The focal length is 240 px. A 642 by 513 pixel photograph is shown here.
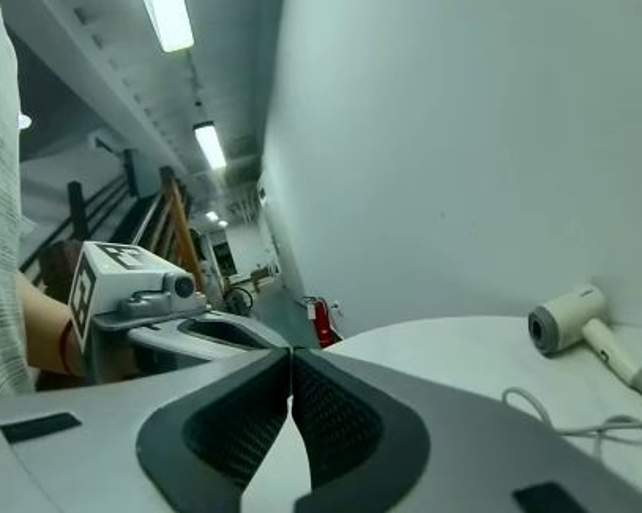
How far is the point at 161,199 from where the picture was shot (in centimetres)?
211.9

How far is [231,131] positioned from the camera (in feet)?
8.702

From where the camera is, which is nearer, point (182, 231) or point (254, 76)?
point (254, 76)

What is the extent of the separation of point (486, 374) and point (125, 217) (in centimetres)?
454.0

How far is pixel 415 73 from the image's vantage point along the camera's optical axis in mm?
444

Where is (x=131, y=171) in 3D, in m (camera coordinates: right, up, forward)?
(-3.494, 1.515, 3.412)

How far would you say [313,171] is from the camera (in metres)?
1.349

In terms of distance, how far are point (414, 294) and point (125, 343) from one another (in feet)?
2.673

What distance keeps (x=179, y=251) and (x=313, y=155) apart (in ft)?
6.839

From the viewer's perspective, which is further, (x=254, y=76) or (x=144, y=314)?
(x=254, y=76)

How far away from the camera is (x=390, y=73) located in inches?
20.14

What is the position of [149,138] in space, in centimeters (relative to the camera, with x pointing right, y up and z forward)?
(-166.3, 112.7, 177.8)

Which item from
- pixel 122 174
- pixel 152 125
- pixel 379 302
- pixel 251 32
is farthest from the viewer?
pixel 122 174

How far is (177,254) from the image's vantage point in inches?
93.79

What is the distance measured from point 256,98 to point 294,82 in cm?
138.2

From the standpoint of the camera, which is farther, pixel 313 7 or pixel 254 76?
pixel 254 76

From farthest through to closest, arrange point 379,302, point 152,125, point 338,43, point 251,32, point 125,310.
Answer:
point 152,125 → point 251,32 → point 379,302 → point 338,43 → point 125,310

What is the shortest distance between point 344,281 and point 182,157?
2.840 metres

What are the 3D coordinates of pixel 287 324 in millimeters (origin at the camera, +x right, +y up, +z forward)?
(-400, -846, 2907)

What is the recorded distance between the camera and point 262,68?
1555 millimetres

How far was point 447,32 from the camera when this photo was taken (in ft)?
1.056

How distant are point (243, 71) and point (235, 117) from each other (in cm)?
76.6

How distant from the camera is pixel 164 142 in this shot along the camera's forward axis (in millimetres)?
2144
